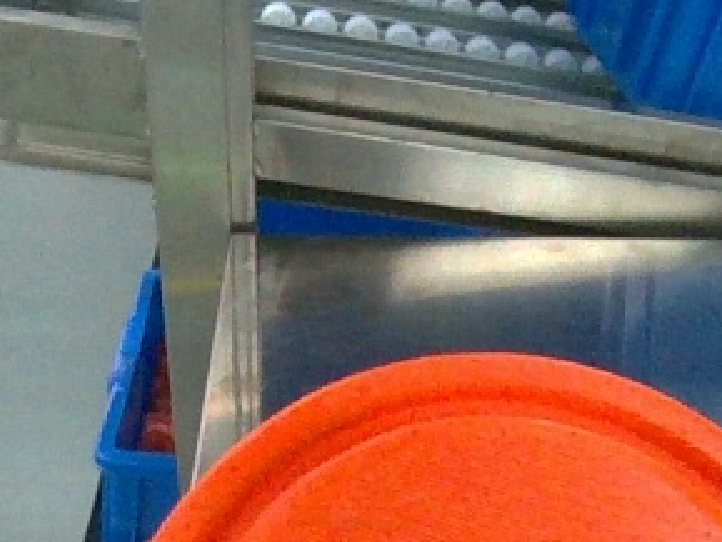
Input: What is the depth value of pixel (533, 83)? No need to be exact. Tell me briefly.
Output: Seen from the camera, pixel (533, 83) lies at a depth of 35 in.
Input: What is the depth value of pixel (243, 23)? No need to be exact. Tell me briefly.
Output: Seen from the camera, pixel (243, 23) lies at a depth of 24 in.
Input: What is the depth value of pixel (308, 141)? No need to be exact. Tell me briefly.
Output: Seen from the camera, pixel (308, 141) lies at a depth of 26 in.
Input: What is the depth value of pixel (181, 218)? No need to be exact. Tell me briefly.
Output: Seen from the camera, pixel (181, 218) lies at a depth of 26 in.
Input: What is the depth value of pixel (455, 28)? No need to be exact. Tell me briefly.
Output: Seen from the camera, pixel (455, 28) lies at a depth of 39 in.
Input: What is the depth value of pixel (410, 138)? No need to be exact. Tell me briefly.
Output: Seen from the camera, pixel (410, 138) lies at a depth of 26 in.
